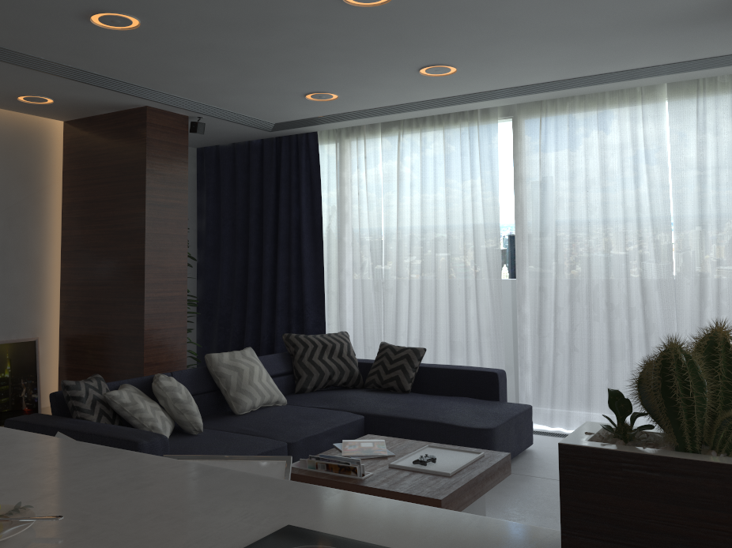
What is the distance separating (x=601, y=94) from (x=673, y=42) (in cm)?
119

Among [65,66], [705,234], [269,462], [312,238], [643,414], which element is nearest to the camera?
[643,414]

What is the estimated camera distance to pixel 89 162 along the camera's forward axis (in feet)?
18.9

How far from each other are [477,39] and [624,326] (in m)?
2.49

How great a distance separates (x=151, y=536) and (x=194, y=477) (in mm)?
358

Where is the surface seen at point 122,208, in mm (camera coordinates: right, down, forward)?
(-1959, -530, 5551)

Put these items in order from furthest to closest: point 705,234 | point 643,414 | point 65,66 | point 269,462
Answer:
point 705,234, point 65,66, point 269,462, point 643,414

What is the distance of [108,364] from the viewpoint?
5622mm

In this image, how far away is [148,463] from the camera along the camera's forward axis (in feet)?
5.71

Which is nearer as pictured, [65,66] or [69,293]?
[65,66]

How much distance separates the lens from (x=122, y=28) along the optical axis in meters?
3.66

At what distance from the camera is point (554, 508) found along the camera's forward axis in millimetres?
3712

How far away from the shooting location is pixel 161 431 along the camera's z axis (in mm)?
3722

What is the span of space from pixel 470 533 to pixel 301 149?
5642 millimetres

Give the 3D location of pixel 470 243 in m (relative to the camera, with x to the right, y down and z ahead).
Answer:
(0.88, -0.26, 5.87)

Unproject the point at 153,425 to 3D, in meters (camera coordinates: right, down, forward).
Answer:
(-1.12, 0.79, 3.72)

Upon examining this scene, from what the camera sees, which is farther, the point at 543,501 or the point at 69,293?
the point at 69,293

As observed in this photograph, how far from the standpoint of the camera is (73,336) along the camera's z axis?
5.85 meters

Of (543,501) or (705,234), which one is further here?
(705,234)

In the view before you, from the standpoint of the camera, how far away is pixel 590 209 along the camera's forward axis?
5.29 metres

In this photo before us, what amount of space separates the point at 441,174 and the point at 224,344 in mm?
2867

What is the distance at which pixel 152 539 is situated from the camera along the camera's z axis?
1.26 m

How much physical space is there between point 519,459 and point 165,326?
2.88 metres
